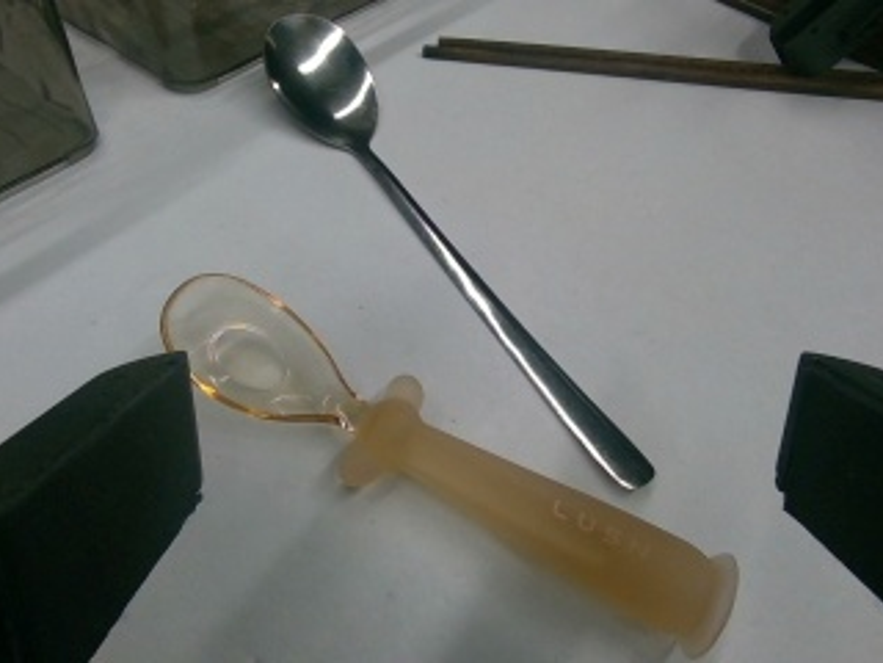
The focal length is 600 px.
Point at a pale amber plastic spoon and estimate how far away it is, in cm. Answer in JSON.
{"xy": [263, 368], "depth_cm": 14.3}
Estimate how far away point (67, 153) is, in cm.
17.1
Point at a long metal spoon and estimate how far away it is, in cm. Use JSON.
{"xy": [313, 62], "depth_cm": 19.3}
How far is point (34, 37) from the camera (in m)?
0.15
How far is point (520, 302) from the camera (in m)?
0.17
